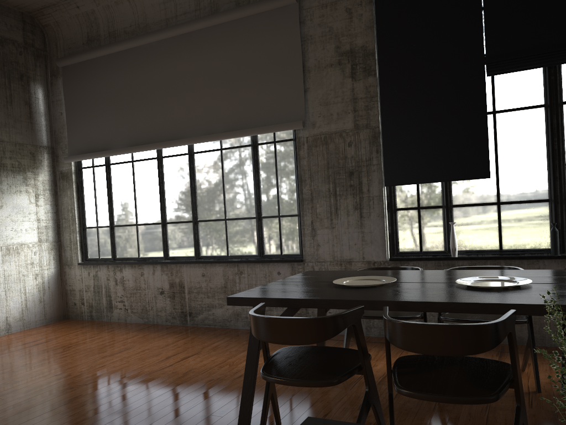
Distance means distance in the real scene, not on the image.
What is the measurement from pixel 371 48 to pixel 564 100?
88.5 inches

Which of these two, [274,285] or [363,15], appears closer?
[274,285]

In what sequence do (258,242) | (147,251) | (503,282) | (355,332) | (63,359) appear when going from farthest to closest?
(147,251)
(258,242)
(63,359)
(503,282)
(355,332)

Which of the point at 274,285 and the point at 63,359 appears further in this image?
the point at 63,359

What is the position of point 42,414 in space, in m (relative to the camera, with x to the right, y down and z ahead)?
(-2.09, 1.62, 4.27)

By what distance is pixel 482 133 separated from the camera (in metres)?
5.57

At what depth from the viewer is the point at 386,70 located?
601cm

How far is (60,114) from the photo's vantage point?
8532mm

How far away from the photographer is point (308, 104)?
6472 millimetres

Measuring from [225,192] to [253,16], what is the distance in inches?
97.4

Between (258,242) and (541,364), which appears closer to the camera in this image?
(541,364)

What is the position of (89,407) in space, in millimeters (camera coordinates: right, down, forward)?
(-1736, 1599, 4390)

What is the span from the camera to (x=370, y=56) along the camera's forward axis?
6.08 meters

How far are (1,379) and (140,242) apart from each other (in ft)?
10.2

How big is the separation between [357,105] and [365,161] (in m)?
0.72

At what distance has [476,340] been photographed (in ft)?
8.30

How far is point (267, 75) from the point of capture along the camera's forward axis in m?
6.68

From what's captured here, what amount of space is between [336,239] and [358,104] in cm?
174

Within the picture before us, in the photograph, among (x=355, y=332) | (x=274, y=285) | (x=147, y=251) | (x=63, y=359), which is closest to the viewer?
(x=355, y=332)

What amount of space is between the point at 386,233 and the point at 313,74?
7.49 feet

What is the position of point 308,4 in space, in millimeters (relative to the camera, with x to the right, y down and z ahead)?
(329, -2926, 6402)

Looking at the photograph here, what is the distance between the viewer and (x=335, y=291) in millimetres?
3744

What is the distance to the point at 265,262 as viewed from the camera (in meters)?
6.82
